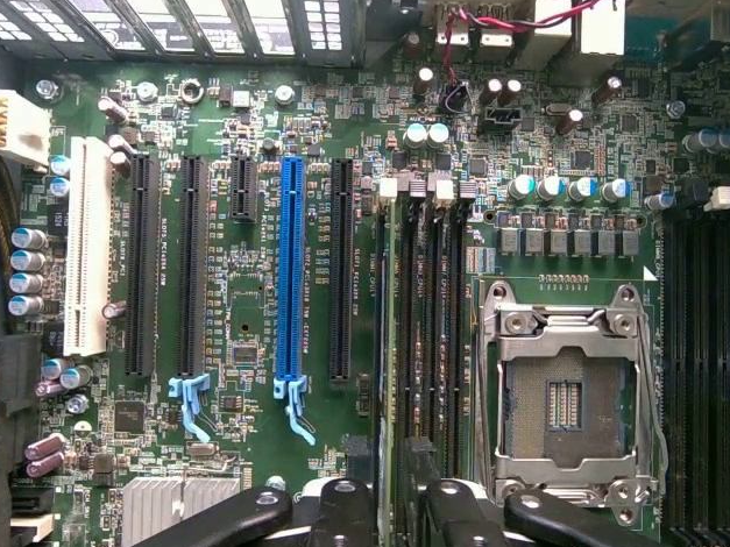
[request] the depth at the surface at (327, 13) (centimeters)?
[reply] 16.2cm
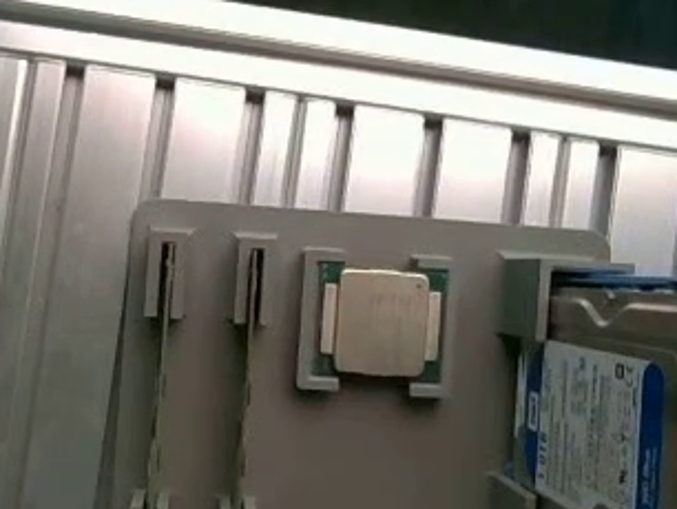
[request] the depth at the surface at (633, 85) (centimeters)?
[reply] 40.9cm
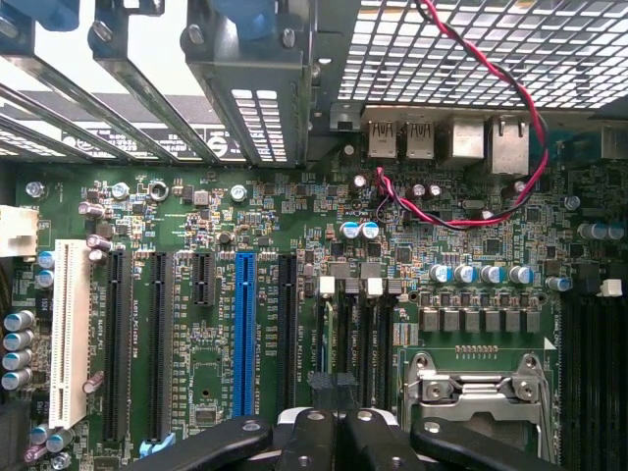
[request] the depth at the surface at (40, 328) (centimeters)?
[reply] 18.9cm
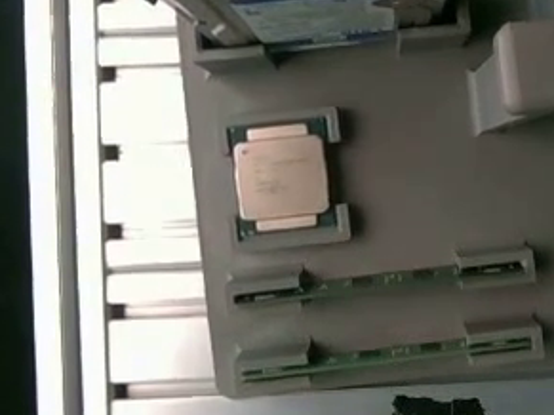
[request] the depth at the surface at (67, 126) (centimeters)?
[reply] 40.3cm
